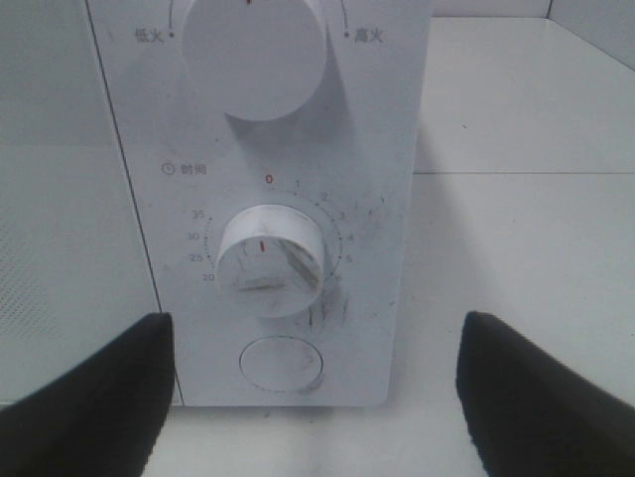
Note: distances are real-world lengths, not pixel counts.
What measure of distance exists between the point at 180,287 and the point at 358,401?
0.324 ft

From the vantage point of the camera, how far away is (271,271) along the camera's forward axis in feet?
0.533

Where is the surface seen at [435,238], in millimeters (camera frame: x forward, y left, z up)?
(367, -87, -15)

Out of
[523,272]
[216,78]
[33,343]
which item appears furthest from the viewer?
[523,272]

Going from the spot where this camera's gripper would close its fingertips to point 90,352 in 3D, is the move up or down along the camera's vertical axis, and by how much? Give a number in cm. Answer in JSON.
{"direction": "down", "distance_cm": 2.5}

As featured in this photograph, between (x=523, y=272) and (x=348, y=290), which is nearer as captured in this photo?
(x=348, y=290)

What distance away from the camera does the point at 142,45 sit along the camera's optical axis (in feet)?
0.459

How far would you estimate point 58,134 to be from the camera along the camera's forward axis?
0.156m

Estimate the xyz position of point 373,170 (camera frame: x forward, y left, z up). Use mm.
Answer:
(161, -18, 16)

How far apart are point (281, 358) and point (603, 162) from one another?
0.398 meters

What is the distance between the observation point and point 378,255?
0.180 m

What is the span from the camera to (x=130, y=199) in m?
0.168

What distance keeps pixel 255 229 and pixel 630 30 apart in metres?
0.722

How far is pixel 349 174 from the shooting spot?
161 millimetres

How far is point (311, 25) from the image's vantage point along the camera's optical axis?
4.77 inches

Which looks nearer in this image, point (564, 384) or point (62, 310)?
point (564, 384)

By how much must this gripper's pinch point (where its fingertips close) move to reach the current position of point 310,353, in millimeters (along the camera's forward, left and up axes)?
(88, 3, -25)

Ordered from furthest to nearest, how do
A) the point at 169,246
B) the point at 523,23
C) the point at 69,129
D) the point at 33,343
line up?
the point at 523,23 > the point at 33,343 > the point at 169,246 > the point at 69,129

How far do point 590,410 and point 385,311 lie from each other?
4.73 inches

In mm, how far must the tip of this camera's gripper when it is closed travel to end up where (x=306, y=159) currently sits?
63

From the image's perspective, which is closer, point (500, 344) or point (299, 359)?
point (500, 344)

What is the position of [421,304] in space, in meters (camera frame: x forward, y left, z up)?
(0.310, -0.065, -0.053)

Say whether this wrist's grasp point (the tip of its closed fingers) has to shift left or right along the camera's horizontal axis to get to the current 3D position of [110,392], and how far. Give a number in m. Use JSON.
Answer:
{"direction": "left", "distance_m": 0.035}

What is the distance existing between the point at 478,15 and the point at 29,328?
926mm

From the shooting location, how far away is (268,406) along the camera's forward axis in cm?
24.9

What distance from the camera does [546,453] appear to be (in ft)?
0.270

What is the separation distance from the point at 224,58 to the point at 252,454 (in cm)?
18.0
